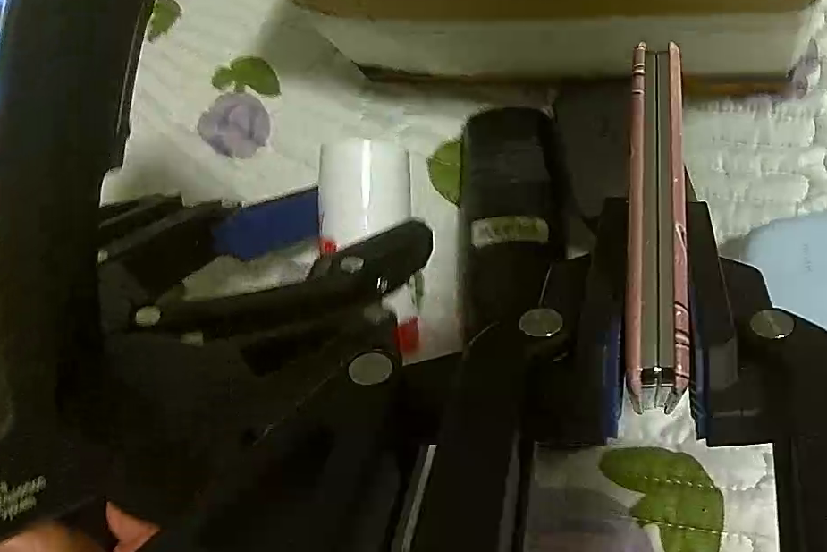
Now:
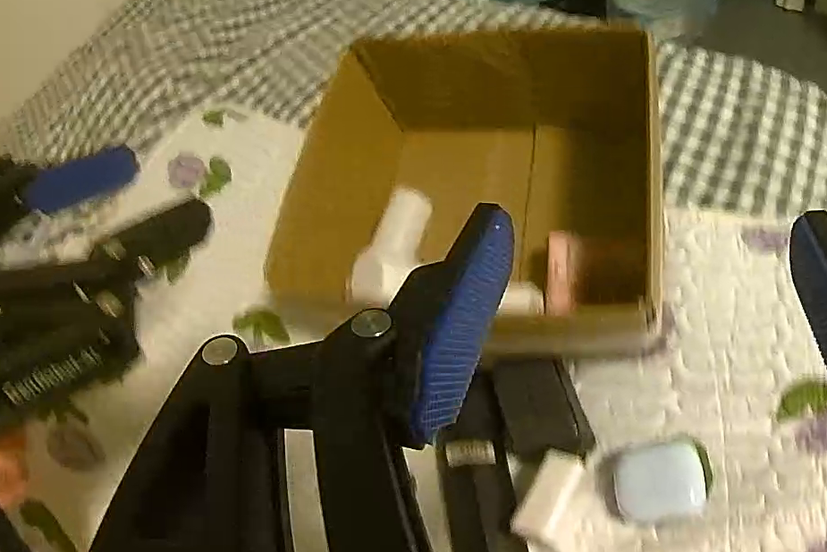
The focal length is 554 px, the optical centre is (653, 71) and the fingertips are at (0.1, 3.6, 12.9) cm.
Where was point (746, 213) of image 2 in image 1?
out of view
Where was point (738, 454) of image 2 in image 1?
out of view
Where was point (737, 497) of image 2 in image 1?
out of view
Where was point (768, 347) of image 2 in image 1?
out of view
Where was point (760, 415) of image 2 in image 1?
out of view
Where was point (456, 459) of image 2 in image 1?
[487, 242]
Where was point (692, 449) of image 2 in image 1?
out of view
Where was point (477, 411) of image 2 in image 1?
[529, 167]
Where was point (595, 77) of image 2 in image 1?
out of view
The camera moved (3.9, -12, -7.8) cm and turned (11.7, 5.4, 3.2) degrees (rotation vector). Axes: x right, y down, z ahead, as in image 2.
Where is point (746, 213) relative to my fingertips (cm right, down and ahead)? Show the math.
Same point in image 1: out of view, so can't triangulate
Estimated depth ~ 38.1 cm
Right of the camera ~ 6.7 cm
Down from the camera ~ 10.1 cm
From the fingertips = (right, down, depth) - fingertips = (6.7, 10.1, 38.1) - (0.1, 3.6, 12.9) = (6.6, 6.5, 25.2) cm
Would the fingertips close on that exact spot? no
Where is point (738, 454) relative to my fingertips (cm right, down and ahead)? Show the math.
Same point in image 1: out of view, so can't triangulate
Estimated depth ~ 25.0 cm
Right of the camera ~ 4.7 cm
Down from the camera ~ 21.2 cm
From the fingertips = (right, down, depth) - fingertips = (4.7, 21.2, 25.0) - (0.1, 3.6, 12.9) = (4.6, 17.6, 12.1) cm
Would the fingertips close on that exact spot? no
